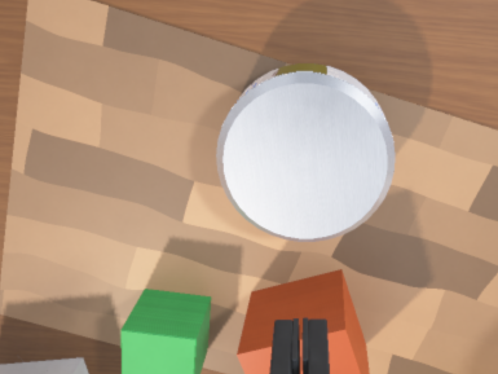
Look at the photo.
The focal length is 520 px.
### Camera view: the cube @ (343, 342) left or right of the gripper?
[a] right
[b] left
[a] right

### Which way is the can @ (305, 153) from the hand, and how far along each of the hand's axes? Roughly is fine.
right by 0 centimeters / up by 0 centimeters / forward by 13 centimeters

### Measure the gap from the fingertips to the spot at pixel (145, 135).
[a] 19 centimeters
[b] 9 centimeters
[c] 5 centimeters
[a] 19 centimeters

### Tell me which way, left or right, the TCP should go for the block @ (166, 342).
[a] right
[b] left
[b] left

